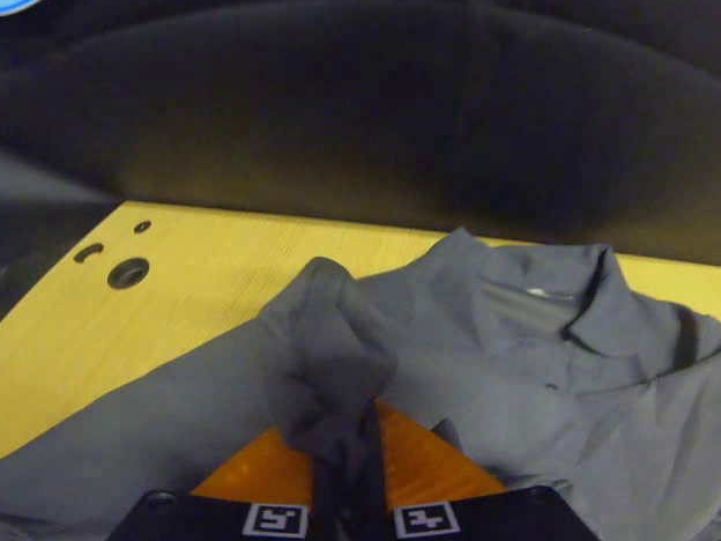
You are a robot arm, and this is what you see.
Need to know how much deeper the shirt at (563, 375) is than pixel (410, 439). 12.3 centimetres farther.
Need to know how much deeper pixel (197, 247) is than pixel (198, 373). 12.3 centimetres farther.
Need to know how much deeper pixel (165, 290) is than pixel (506, 469). 14.6 centimetres farther.
Find the distance between pixel (409, 108) and the shirt at (563, 375). approx 24.4 centimetres
